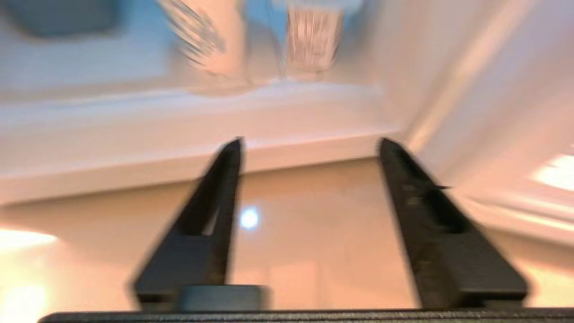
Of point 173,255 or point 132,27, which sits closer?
point 173,255

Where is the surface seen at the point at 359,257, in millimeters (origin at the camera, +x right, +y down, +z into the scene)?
(54, 72, 223)

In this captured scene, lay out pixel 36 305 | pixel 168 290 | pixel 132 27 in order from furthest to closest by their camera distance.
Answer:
pixel 132 27, pixel 36 305, pixel 168 290

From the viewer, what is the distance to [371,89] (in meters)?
0.229

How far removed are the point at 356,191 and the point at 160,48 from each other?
209 millimetres

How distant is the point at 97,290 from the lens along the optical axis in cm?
21.2

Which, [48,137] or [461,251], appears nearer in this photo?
[461,251]

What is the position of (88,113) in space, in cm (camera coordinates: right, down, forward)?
(-15.3, -3.8, 22.3)

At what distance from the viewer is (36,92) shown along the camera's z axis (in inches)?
9.07

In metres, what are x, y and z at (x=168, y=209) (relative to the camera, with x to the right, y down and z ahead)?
(-0.098, 0.038, 0.240)

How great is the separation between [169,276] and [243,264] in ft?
0.509

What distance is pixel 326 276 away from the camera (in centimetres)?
21.7

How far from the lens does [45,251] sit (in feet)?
0.737

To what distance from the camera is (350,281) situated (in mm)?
215

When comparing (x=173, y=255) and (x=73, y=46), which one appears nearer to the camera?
(x=173, y=255)

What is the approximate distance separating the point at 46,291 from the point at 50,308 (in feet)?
0.040

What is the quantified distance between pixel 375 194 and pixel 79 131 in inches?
9.29

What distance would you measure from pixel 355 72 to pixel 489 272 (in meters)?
0.193

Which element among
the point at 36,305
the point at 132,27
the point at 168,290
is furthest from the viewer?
the point at 132,27

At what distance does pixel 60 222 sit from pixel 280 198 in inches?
7.02

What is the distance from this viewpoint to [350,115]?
224 mm

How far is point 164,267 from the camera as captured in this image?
7.5 cm

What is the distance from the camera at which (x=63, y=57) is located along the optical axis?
0.249m
